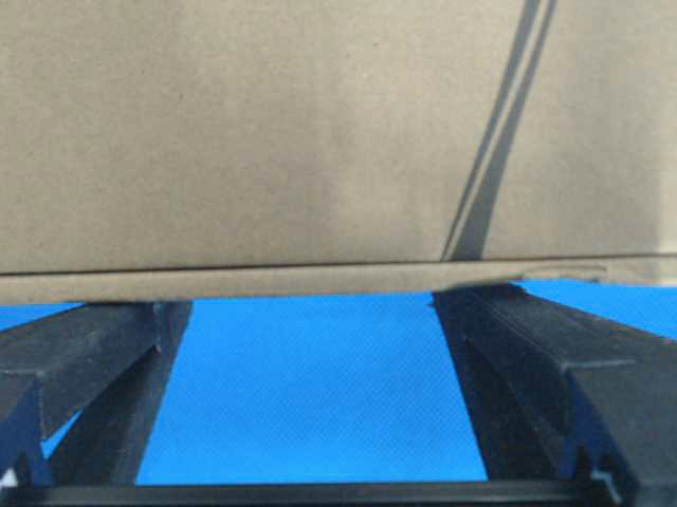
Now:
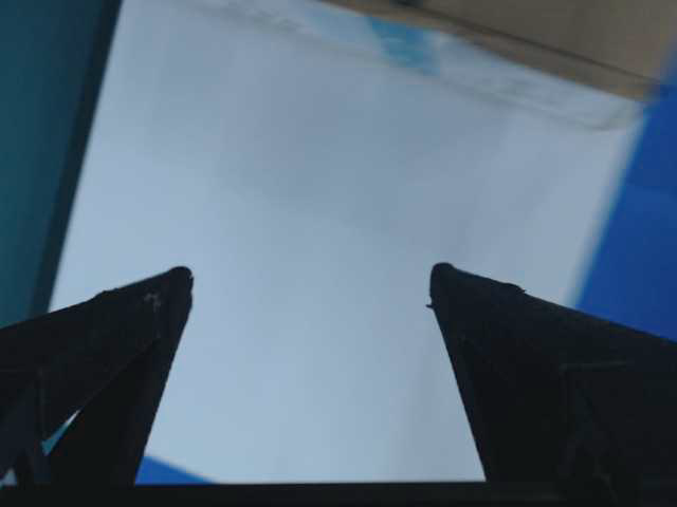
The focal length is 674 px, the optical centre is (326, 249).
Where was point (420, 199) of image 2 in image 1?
out of view
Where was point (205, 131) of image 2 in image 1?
out of view
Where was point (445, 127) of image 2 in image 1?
out of view
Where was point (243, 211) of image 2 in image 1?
out of view
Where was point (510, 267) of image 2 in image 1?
out of view
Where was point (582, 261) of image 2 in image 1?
out of view
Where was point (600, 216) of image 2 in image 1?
out of view
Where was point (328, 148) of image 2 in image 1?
out of view
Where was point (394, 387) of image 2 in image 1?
out of view
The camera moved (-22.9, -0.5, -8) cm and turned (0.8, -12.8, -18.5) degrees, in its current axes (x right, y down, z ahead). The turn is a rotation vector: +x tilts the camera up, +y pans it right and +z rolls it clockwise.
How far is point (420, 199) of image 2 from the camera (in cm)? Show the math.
Match in image 1: out of view, so can't triangulate
Depth ≈ 31.1 cm
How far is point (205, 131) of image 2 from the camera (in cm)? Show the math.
Match in image 1: out of view, so can't triangulate
Depth ≈ 32.4 cm
